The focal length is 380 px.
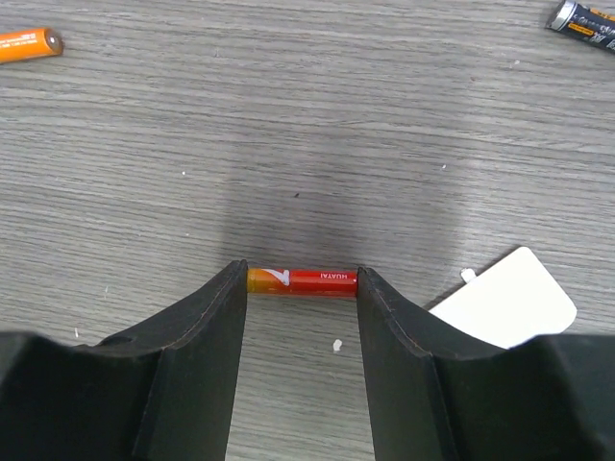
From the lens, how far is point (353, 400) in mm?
153

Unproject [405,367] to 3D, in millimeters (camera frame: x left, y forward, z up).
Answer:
(-20, 75, -28)

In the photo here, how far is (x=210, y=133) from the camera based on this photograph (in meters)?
0.156

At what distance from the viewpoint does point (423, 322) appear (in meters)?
0.091

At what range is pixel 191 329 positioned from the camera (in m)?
0.084

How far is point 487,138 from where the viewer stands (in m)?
0.146

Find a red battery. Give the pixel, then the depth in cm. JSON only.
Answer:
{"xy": [309, 280], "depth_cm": 14.2}

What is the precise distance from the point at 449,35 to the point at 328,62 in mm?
49

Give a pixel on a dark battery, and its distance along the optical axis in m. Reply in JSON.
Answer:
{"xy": [584, 21], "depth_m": 0.135}

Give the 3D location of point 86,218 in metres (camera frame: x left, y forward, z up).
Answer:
(0.096, 0.161, 0.005)

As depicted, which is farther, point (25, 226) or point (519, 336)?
point (25, 226)

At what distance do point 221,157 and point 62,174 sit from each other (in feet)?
0.234

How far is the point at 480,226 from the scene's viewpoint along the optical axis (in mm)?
147

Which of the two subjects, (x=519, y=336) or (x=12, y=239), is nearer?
(x=519, y=336)

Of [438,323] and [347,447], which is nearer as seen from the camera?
[438,323]

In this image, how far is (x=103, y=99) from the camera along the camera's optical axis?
0.159 meters

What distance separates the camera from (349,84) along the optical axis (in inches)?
5.93

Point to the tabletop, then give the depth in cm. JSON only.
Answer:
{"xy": [317, 124], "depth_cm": 15.2}

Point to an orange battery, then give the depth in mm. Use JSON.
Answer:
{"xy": [27, 44], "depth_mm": 152}

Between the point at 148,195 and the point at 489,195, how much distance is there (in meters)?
0.139
